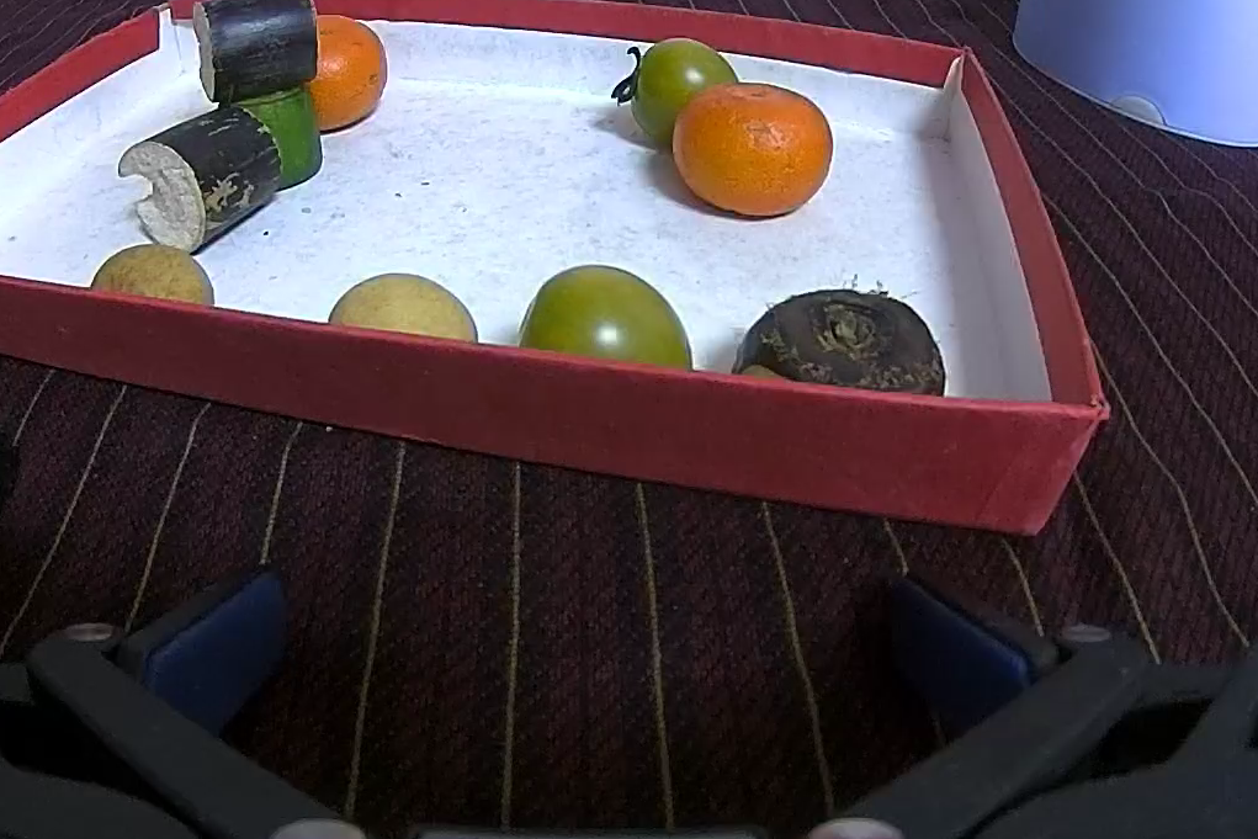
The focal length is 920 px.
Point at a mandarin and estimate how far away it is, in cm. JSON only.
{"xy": [749, 144], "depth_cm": 23.8}
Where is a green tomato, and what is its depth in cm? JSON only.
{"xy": [599, 312], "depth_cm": 17.0}
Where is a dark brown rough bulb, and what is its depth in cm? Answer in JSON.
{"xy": [832, 339], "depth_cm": 17.5}
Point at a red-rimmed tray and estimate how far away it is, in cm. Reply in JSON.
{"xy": [996, 456], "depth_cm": 15.2}
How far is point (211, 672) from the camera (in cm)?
10.5
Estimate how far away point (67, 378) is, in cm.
20.1
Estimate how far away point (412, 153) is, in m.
0.29
